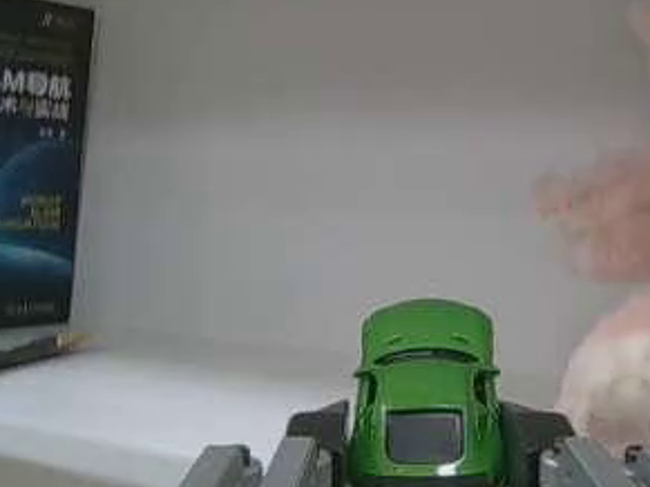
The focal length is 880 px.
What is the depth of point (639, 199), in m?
0.376
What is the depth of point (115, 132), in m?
0.694
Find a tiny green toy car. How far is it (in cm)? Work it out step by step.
Position in the image: (425, 443)
Endpoints: (358, 404), (497, 401)
Size in pixels = √((497 - 358)² + (404 - 401)²) = 139 px
Real size ≈ 3.0 cm
Depth = focal length × real size / size in pixels = 880 × 3.0 / 139 = 19.0 cm
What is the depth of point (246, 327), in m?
0.635
